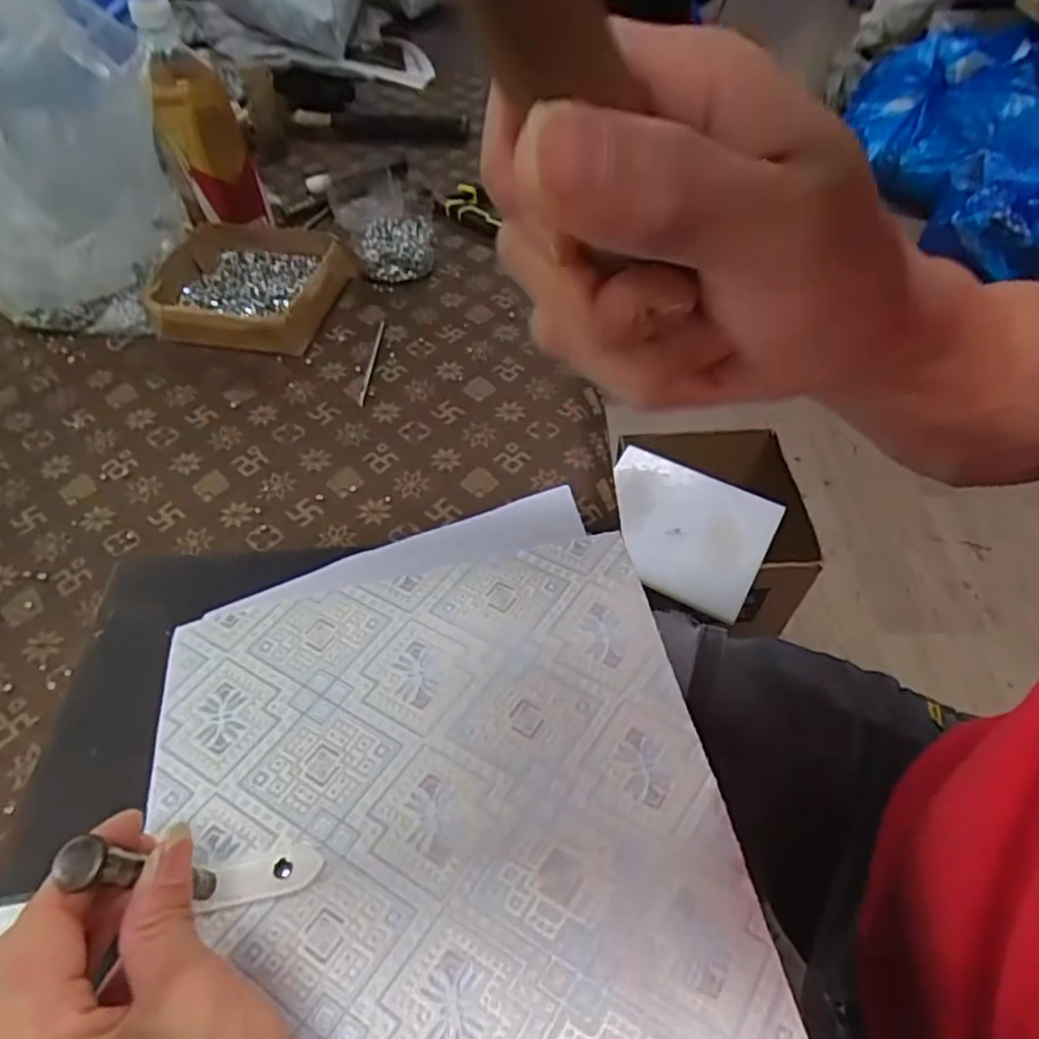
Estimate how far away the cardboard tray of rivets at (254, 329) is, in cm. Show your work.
Edge pixels: (154, 275), (339, 298)
Actual span ≈ 15.8 cm
Apparent span = √((339 - 154)² + (298 - 275)²) = 186 px
Focal length ≈ 660 px
Distance = focal length × actual span / apparent span = 660 × 15.8 / 186 = 56.1 cm
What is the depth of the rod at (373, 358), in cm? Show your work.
Edge pixels: (384, 319), (360, 407)
Actual span ≈ 7.3 cm
Apparent span = √((384 - 360)² + (407 - 319)²) = 91 px
Distance = focal length × actual span / apparent span = 660 × 7.3 / 91 = 52.9 cm
